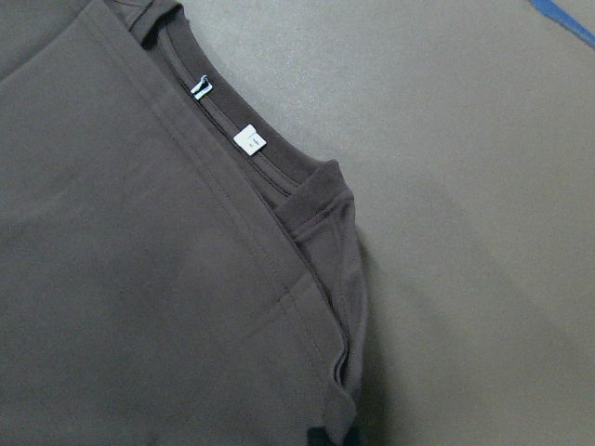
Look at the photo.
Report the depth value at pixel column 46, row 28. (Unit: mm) 289 mm
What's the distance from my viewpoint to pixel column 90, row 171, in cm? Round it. 26 cm
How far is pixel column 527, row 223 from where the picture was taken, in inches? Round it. 9 in
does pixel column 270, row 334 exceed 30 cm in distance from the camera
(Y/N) N
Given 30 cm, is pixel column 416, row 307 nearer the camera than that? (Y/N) Y
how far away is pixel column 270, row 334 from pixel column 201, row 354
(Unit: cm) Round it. 4 cm
